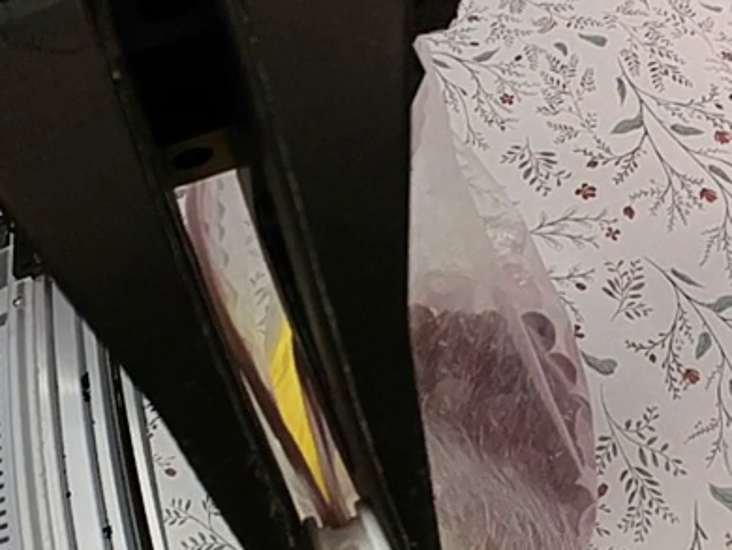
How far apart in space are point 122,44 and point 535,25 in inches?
25.06

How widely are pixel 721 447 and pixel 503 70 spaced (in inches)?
15.60

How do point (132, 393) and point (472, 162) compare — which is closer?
point (132, 393)

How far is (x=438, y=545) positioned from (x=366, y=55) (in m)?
0.057

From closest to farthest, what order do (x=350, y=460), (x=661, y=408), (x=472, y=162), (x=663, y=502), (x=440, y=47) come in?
1. (x=350, y=460)
2. (x=663, y=502)
3. (x=661, y=408)
4. (x=472, y=162)
5. (x=440, y=47)

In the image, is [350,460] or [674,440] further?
[674,440]

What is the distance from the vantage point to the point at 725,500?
343 millimetres

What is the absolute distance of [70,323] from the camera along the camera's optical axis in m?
0.503

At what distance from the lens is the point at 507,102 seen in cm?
56.4

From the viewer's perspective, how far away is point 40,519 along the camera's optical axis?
40.7 cm

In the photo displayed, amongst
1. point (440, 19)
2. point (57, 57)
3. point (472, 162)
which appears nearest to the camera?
point (57, 57)

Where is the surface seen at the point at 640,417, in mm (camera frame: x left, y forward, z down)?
(-180, 386, 94)

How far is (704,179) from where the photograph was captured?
481 mm

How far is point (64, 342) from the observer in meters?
0.494

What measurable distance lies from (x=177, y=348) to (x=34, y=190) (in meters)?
0.021

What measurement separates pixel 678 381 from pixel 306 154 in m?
0.404

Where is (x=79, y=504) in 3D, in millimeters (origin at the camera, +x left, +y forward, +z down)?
(207, 413, 167)

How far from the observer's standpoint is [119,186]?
0.190ft

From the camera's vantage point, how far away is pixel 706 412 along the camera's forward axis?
37.8cm

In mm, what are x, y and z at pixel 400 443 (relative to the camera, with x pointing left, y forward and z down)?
(-4, 69, 19)

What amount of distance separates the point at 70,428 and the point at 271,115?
46.3 centimetres

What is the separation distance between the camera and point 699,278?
0.432 meters

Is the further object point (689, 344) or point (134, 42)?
point (689, 344)
